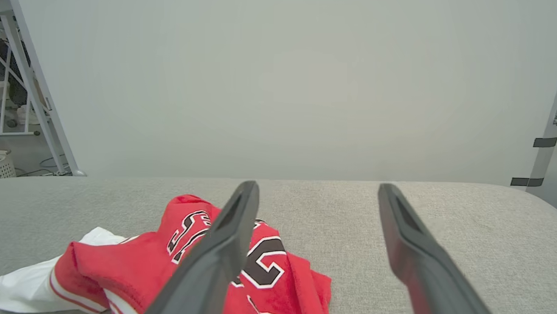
Which has the lower depth value, pixel (458, 296) or pixel (419, 118)? Return JSON.
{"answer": "pixel (458, 296)"}
Tell me how far into the scene pixel (64, 273) sits, measured from the camera. I need it in cm. Return JSON.
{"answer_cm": 24.9}
Is pixel (536, 258) in excess of 13 cm from the lens? Return JSON.
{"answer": true}
distance camera pixel (390, 305)
I need it in cm. Return JSON.
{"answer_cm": 25.4}
